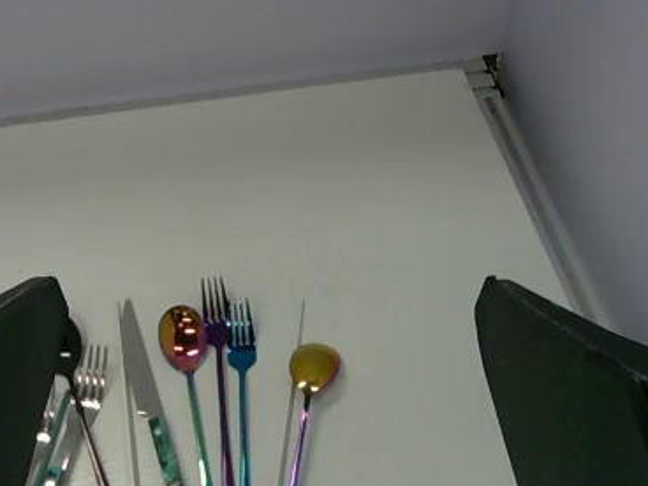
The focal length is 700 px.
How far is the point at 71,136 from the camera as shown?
74.4 centimetres

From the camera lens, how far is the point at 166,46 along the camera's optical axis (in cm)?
74.7

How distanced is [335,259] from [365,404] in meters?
0.140

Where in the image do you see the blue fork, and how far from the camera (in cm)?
(240, 428), 53.4 cm

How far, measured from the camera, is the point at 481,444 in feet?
1.732

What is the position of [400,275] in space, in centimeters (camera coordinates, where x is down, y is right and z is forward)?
(2.8, 6.6, 62.1)

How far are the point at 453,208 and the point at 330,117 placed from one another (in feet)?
0.580

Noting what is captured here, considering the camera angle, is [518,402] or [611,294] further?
[611,294]

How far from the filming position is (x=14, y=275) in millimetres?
628

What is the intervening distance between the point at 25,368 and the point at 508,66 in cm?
75.1

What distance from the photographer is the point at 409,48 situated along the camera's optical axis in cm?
80.1

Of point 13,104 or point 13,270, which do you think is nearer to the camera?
point 13,270

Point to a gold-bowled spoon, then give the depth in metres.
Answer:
(307,382), 0.540 metres

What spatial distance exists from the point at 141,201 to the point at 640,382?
63.4 cm

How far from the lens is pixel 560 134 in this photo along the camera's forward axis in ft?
2.241

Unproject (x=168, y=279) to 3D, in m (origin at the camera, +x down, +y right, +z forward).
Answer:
(0.032, -0.141, 0.622)

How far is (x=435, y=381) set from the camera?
0.559 meters

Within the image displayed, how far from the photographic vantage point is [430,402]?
548 millimetres
